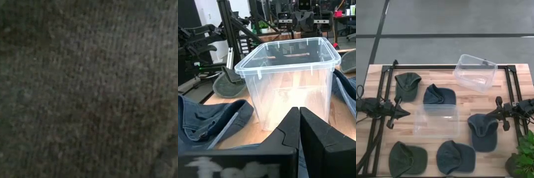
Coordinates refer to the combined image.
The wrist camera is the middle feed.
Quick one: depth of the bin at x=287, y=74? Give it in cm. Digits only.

27.8

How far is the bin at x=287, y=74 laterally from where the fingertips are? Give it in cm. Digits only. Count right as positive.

-0.9

